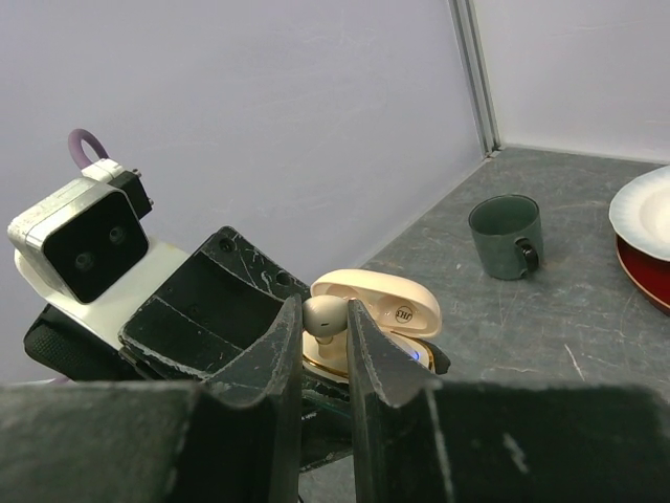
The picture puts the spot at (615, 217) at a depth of 0.521 m.
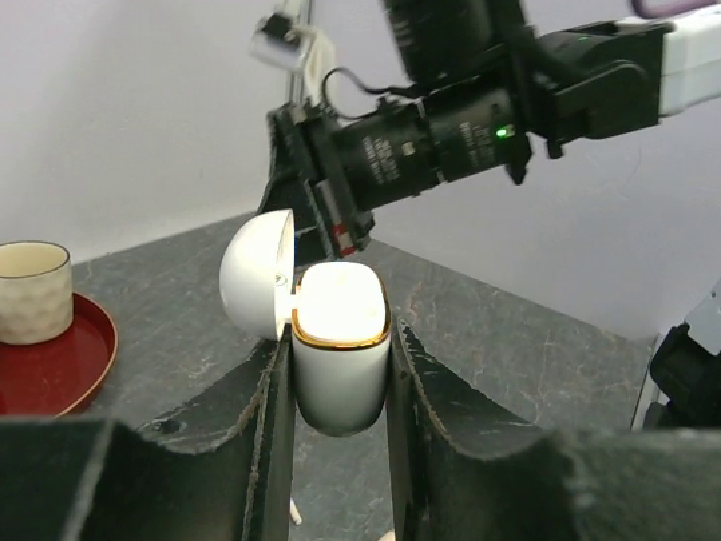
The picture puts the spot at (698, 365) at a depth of 0.457 m.
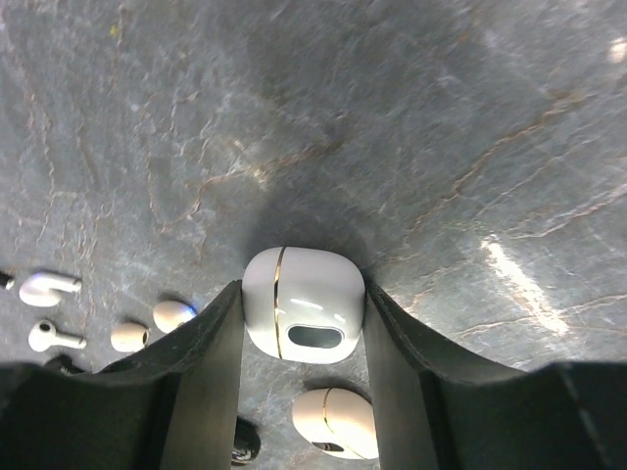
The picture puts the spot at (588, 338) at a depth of 0.141 m.
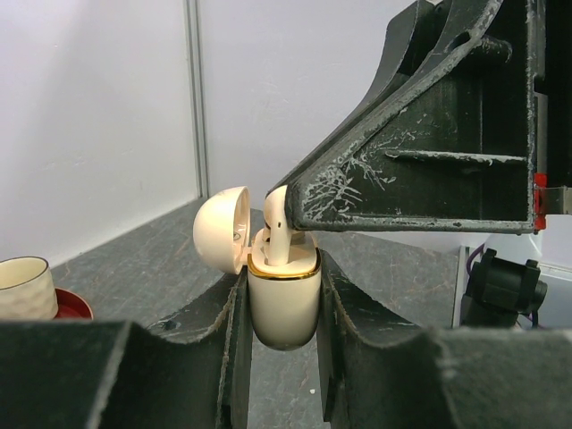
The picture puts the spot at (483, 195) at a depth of 0.121 m.
